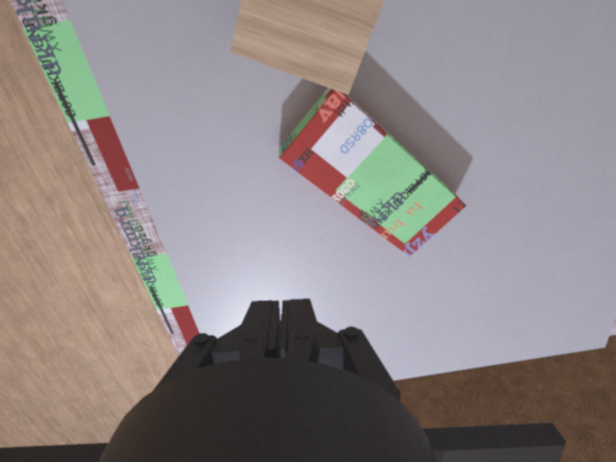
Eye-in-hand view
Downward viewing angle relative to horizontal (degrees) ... 60
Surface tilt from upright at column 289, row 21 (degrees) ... 90
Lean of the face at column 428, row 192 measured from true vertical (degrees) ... 90
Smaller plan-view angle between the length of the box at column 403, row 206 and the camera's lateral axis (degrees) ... 40
